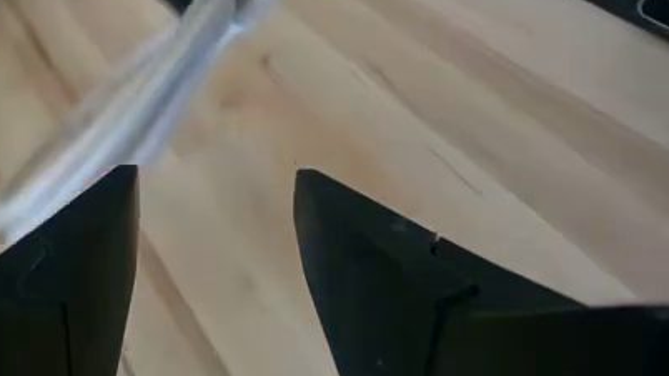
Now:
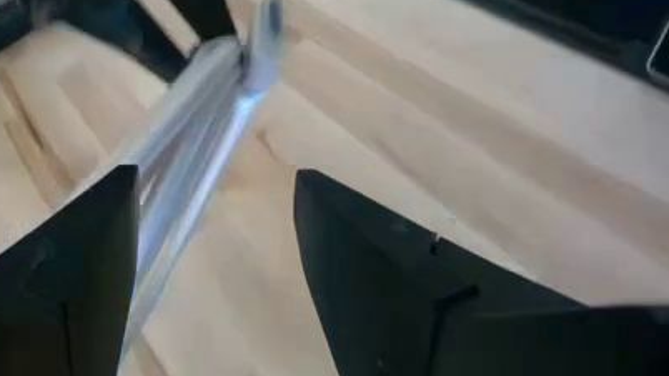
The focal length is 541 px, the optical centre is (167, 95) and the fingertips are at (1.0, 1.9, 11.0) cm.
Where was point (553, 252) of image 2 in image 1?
[546, 184]
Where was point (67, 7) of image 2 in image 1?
out of view
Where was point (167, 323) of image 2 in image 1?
[167, 228]
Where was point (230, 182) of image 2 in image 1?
[229, 102]
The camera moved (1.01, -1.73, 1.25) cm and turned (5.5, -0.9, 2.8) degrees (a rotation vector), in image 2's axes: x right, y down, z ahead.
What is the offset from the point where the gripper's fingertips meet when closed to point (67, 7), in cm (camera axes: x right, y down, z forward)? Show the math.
In image 1: out of view, so can't triangulate
Depth by eye ≈ 19.1 cm
Right of the camera = (x - centre x) * depth / focal length = (67 - 167) * 19.1 / 541 = -3.5 cm
Down from the camera = (y - centre y) * depth / focal length = (7 - 95) * 19.1 / 541 = -3.1 cm
Offset = (right, down, depth) - fingertips = (-3.5, -3.1, 19.1) - (1.0, 1.9, 11.0) = (-4.5, -5.0, 8.1) cm
Is that point where the fingertips would close? no
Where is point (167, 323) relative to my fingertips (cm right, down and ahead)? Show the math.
In image 1: (167, 228)
Lens distortion: small
Corrected for the turn = (167, 228) rotated by (-5.5, 0.9, -2.8) degrees = (184, 284)
Parallax in y = 284 - 323 = -39 px
Pixels from centre = 284 - 95 = 189 px
Depth = (focal length * move down - pixels from centre * move ahead) / parallax = (541 * (-1.73) - 189 * 1.25) / (-39) = (-935.93 - 236.25) / (-39) = -1172.18 / (-39) = 30.1 cm
Right of the camera ≈ 0.0 cm
Down from the camera ≈ 12.8 cm
Offset = (right, down, depth) - fingertips = (0.0, 12.8, 30.1) - (1.0, 1.9, 11.0) = (-1.0, 10.9, 19.1) cm
Is that point where the fingertips would close? no
